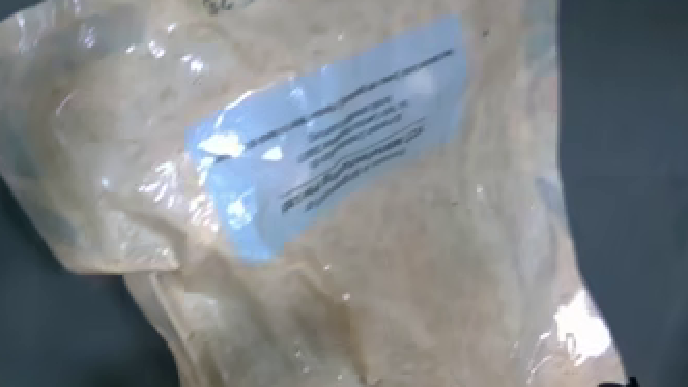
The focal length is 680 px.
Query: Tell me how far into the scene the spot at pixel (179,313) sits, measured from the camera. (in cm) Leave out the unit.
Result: 17
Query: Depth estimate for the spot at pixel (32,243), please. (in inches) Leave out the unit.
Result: 6
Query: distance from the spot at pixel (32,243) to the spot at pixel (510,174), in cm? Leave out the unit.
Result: 14
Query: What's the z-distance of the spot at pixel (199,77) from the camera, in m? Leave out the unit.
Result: 0.16
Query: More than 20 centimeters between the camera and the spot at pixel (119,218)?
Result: no
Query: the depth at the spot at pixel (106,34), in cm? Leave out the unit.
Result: 15
